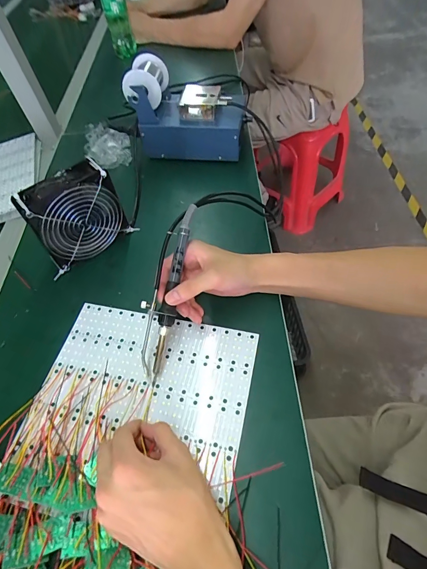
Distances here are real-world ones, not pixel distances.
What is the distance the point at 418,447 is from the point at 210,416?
282 millimetres

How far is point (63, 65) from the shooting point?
1.42m

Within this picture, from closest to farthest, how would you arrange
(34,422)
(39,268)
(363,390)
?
1. (34,422)
2. (39,268)
3. (363,390)

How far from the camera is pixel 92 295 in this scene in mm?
461

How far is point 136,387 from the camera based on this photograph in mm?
381

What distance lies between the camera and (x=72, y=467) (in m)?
0.33

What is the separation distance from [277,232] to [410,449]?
1.14 m

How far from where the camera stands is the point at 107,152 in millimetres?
621

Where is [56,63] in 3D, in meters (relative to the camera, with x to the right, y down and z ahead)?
(-0.656, -0.925, 1.402)

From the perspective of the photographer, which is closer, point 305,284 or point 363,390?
point 305,284

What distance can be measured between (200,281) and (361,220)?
1.35m

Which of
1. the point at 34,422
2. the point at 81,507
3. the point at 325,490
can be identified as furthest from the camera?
the point at 325,490

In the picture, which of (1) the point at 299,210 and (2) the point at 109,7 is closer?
(2) the point at 109,7

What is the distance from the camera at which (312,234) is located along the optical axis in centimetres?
149.7

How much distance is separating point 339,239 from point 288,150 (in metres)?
0.49

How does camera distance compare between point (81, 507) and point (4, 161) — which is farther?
point (4, 161)

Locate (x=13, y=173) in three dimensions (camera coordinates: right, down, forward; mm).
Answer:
(-374, -208, 625)

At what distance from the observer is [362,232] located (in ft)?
4.92

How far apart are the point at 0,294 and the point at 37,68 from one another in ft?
4.34

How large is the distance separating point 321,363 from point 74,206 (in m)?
0.99

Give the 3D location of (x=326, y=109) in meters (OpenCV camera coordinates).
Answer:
(0.378, -0.586, 1.115)

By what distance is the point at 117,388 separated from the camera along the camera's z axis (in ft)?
1.25

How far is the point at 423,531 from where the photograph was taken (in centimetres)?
36.0
